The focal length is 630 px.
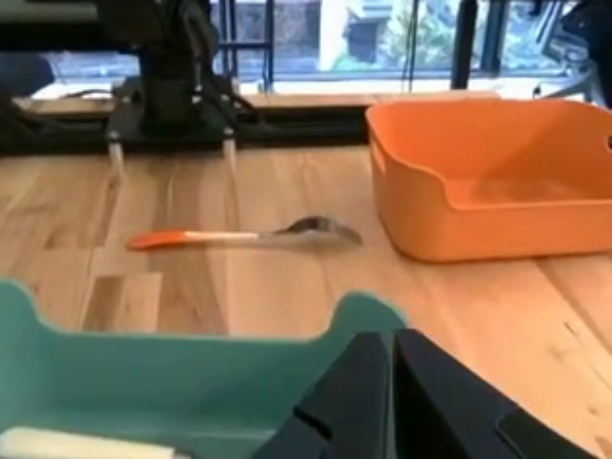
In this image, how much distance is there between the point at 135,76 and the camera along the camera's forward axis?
0.691 metres

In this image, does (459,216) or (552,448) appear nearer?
(552,448)

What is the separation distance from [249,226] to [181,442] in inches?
8.84

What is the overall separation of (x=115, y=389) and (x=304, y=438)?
0.261 metres

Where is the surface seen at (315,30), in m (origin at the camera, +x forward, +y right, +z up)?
(3.440, 0.057, 1.076)

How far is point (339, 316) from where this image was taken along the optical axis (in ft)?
0.941

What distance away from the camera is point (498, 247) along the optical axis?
0.438m

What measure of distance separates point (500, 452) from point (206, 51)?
59.7 centimetres

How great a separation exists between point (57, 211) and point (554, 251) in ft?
1.274

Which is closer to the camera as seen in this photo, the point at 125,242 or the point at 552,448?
the point at 552,448

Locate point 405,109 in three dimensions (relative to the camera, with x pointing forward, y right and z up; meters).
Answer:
(0.520, 0.082, 0.098)

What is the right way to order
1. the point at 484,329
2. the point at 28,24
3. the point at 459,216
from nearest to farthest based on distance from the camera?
the point at 484,329 < the point at 459,216 < the point at 28,24

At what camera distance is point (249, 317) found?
0.394 metres

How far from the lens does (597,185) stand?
51.1cm

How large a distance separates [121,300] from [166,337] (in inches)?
4.93

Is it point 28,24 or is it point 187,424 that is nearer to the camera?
point 187,424

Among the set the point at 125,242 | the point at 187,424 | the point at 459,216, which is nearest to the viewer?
the point at 187,424

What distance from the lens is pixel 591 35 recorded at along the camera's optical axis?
9.401 feet

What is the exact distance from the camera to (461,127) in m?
0.533

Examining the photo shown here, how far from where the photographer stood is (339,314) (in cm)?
28.7

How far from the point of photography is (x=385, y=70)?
354.2cm

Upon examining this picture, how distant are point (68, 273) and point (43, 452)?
0.566 feet

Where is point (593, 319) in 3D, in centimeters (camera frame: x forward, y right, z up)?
(39.5, 18.5, -5.8)
